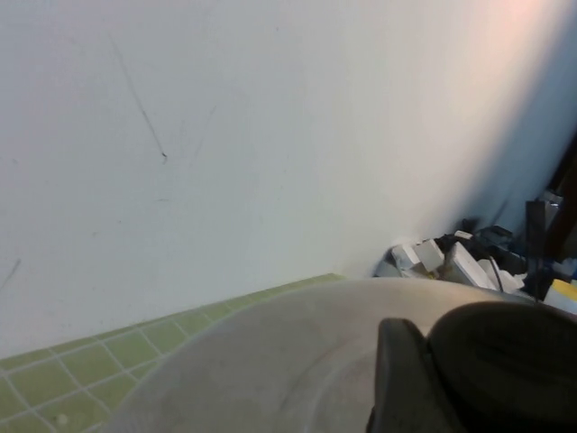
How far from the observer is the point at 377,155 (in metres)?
0.77

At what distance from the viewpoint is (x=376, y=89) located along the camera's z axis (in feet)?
2.23

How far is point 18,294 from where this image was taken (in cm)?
44.9

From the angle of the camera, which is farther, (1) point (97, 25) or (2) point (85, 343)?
(2) point (85, 343)

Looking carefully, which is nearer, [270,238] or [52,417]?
[52,417]

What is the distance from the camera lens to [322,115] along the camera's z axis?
626 millimetres

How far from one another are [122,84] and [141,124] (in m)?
0.04

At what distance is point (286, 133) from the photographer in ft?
1.95

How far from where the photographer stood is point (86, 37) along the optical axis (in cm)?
37.0

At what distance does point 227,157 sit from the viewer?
1.794 feet

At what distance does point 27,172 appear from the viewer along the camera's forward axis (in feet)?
1.28

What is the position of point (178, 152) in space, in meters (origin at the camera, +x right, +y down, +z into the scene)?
(-0.096, -0.064, 0.495)

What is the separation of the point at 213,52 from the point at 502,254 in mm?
997

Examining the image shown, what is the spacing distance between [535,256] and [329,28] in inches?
35.10

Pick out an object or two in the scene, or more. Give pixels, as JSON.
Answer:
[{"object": "knob", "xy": [505, 362]}]

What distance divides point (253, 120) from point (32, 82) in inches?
9.04

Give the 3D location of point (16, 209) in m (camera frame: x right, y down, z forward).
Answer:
(-0.197, -0.010, 0.402)

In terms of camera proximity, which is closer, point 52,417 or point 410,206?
point 52,417
